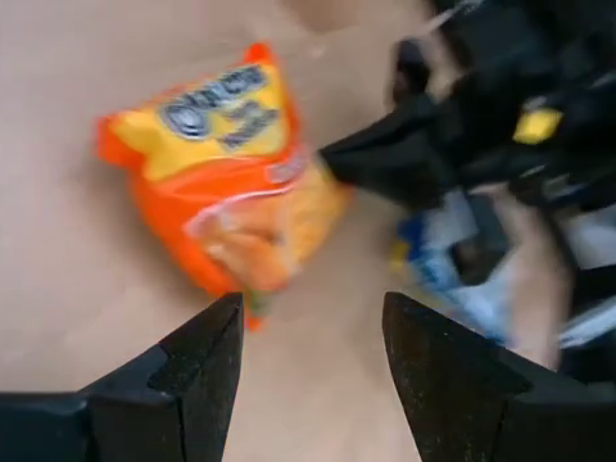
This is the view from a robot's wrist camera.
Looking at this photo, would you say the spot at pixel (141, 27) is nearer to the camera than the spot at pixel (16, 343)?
No.
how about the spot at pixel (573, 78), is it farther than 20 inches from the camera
No.
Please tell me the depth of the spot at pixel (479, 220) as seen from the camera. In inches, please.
9.3
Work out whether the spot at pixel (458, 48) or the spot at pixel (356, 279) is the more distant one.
spot at pixel (356, 279)
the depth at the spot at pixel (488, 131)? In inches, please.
9.9
